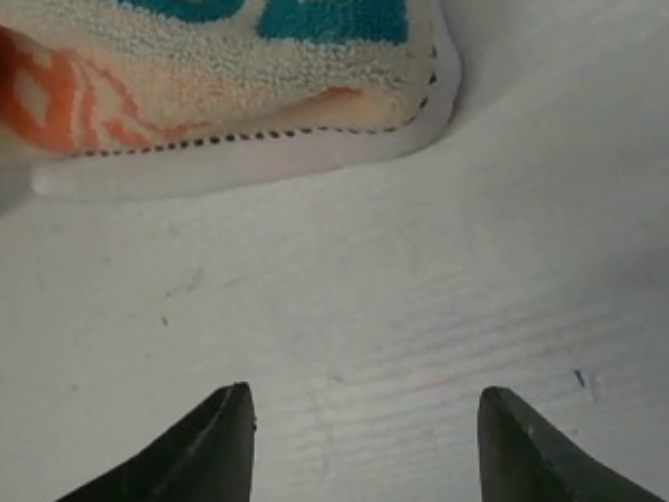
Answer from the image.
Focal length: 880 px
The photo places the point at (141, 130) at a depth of 191 mm.
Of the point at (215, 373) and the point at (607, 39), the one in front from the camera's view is the point at (607, 39).
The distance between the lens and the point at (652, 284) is 174 mm.
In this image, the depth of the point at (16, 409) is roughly 280 mm.
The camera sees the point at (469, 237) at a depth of 191 mm.
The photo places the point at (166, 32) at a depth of 167 mm.
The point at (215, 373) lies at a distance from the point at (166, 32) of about 101 mm.
